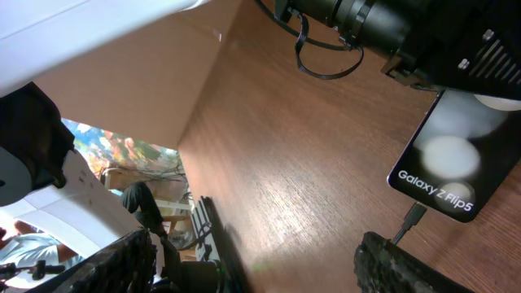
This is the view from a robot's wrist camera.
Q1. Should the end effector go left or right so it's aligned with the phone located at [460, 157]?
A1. That's right.

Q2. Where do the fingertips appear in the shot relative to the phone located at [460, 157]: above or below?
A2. In the shot, the fingertips are below the phone located at [460, 157].

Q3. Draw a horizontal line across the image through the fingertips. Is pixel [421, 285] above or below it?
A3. In the image, pixel [421, 285] is below the fingertips.

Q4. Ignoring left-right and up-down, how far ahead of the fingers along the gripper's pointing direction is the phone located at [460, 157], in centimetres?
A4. Approx. 11 centimetres.

